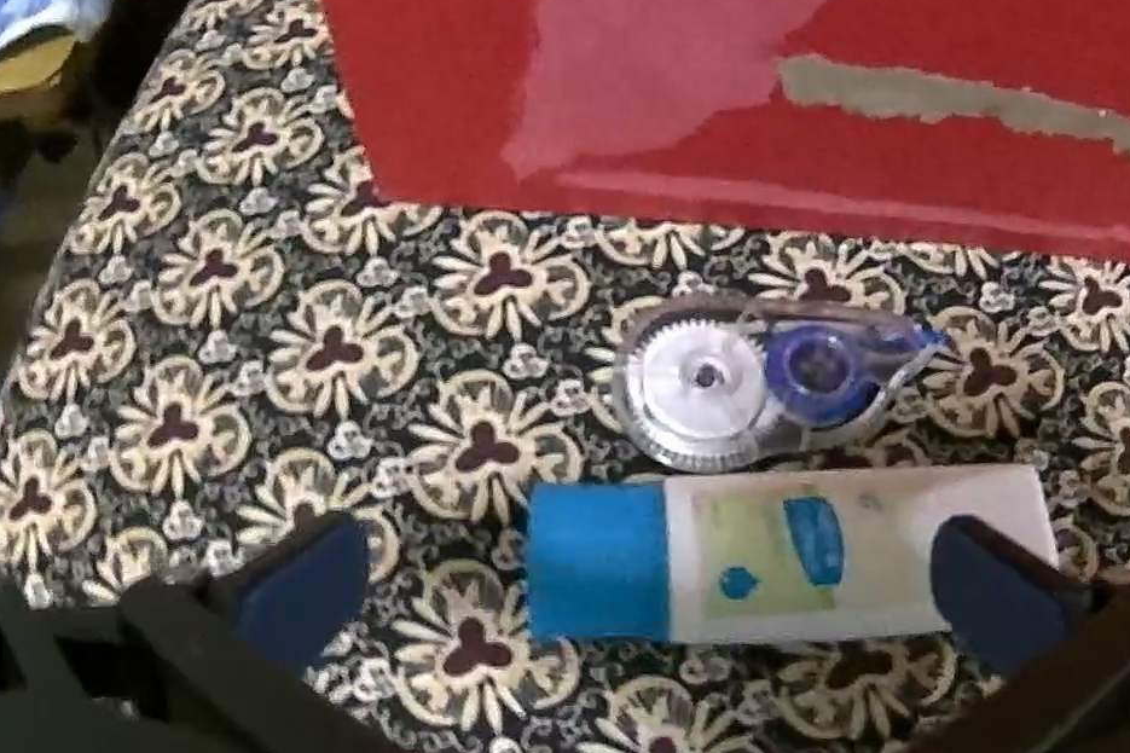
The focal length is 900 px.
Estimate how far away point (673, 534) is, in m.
0.189
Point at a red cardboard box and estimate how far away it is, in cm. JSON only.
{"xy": [826, 67], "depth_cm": 20.0}
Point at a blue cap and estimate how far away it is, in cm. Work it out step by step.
Position in the image: (597, 562)
Edge pixels: (597, 485), (597, 637)
Size in pixels = 637 - 485 = 152 px
Real size ≈ 3.4 cm
Distance = focal length × real size / size in pixels = 900 × 3.4 / 152 = 20.1 cm
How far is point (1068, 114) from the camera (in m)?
0.204
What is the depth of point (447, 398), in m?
0.228
